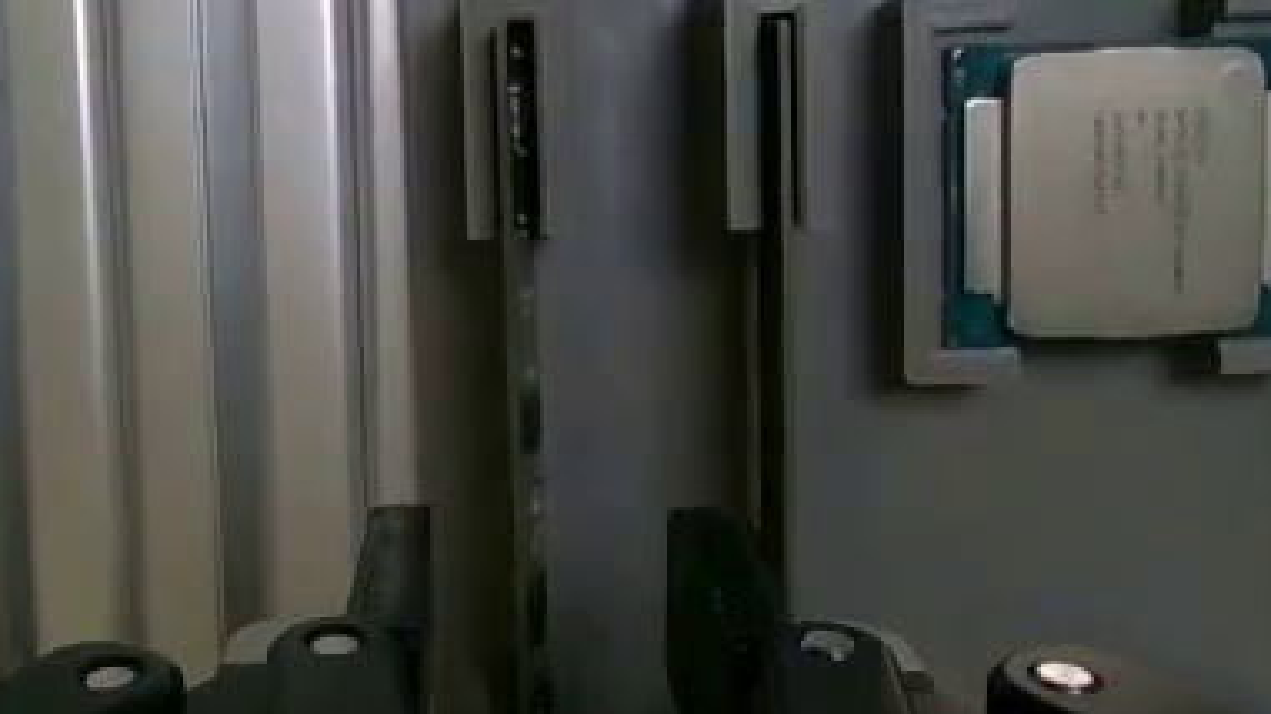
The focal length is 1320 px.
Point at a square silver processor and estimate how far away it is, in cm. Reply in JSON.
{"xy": [1139, 145], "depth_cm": 18.9}
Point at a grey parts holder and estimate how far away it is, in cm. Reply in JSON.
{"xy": [1229, 528], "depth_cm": 20.8}
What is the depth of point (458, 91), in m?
0.207
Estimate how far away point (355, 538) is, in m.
0.220
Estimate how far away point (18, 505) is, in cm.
22.3
